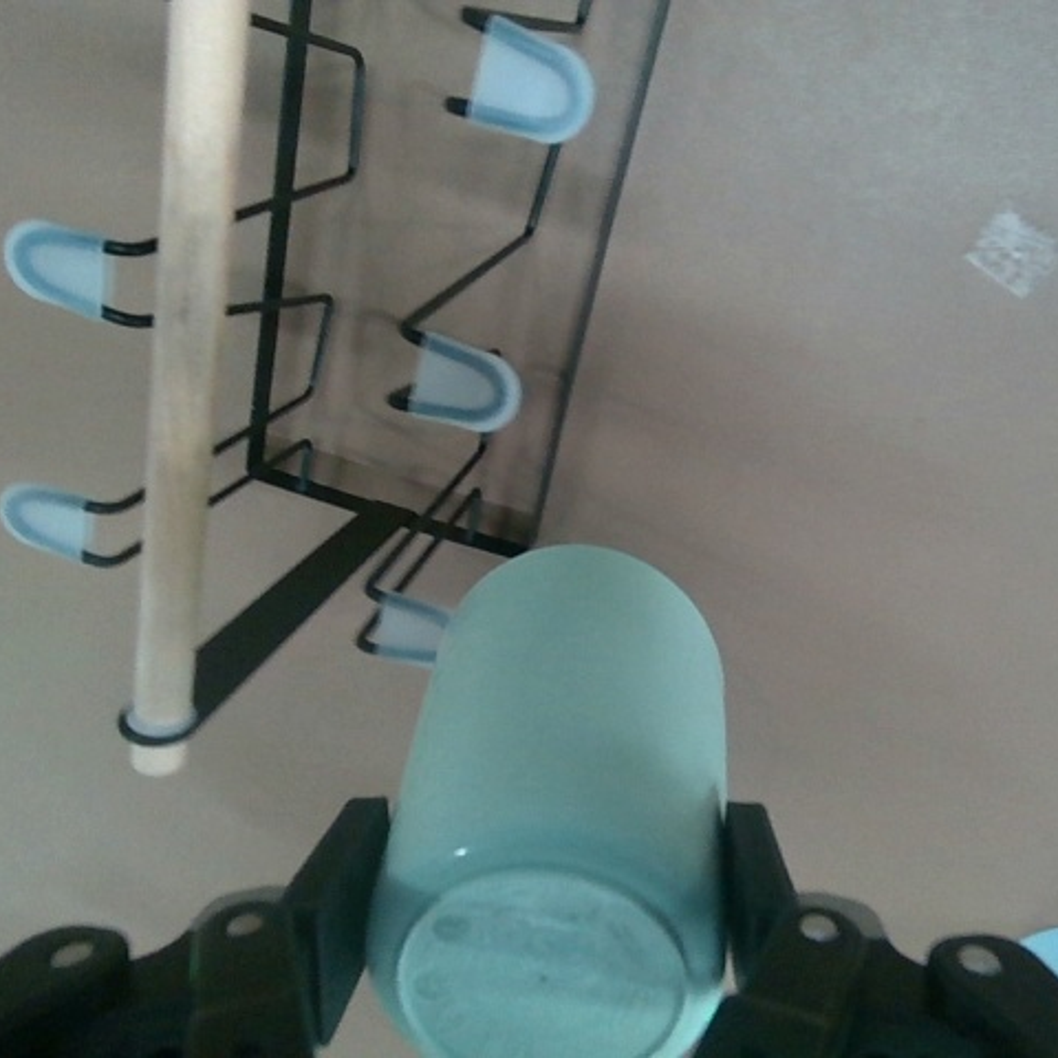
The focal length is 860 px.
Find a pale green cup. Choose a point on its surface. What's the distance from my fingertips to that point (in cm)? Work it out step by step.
Where the fingertips would meet: pixel (562, 843), depth ~ 16.4 cm
Pale green cup: pixel (547, 924), depth ~ 12.6 cm
Ahead = object depth - fingertip depth = 12.6 - 16.4 = -3.8 cm
Right of the fingertips ~ 0.0 cm
Down from the fingertips ~ -0.2 cm
Straight-line distance = sqrt(ahead**2 + right**2 + down**2) = sqrt((-3.8)**2 + 0.0**2 + (-0.2)**2) = 3.8 cm
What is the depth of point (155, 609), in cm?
21.0
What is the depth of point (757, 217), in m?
0.319
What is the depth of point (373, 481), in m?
0.383
